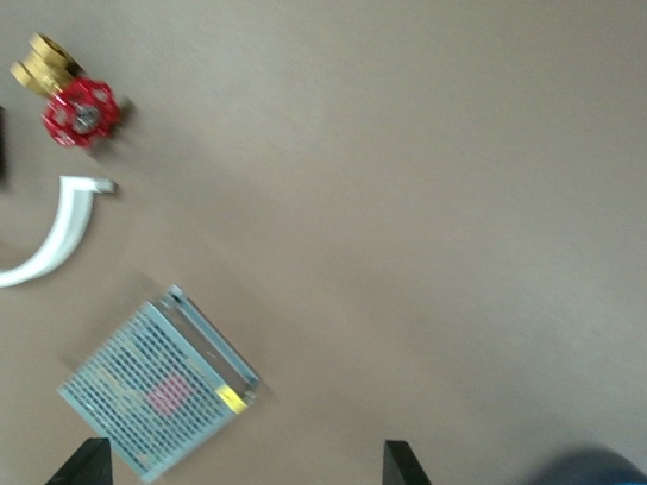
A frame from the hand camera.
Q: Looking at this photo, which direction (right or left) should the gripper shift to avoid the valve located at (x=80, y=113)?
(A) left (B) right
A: (B) right
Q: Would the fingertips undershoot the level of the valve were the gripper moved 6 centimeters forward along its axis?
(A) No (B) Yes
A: (B) Yes
